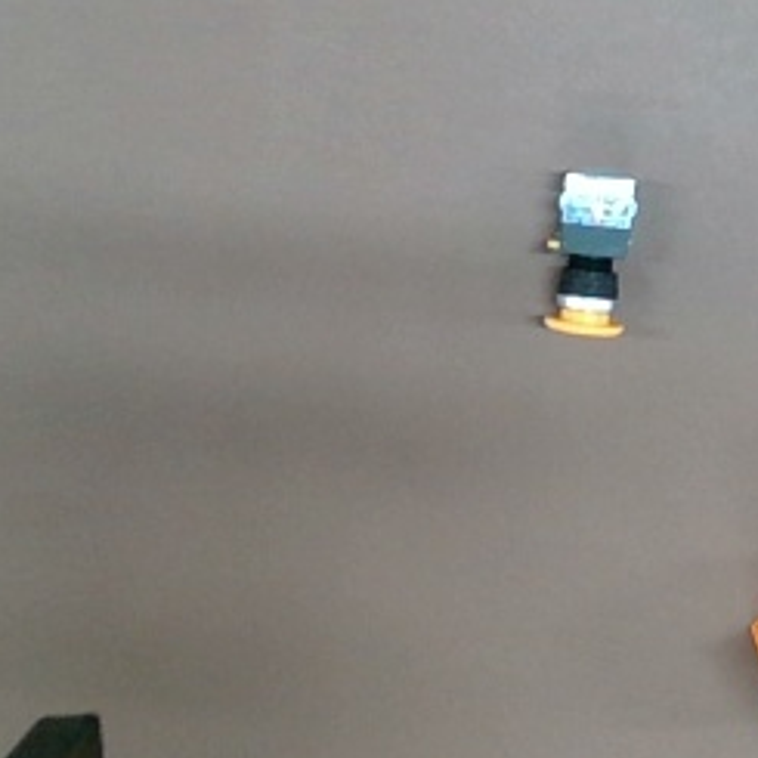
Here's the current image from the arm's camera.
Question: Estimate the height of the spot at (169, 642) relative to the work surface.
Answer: It's 0 millimeters up.

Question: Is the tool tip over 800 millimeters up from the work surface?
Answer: No.

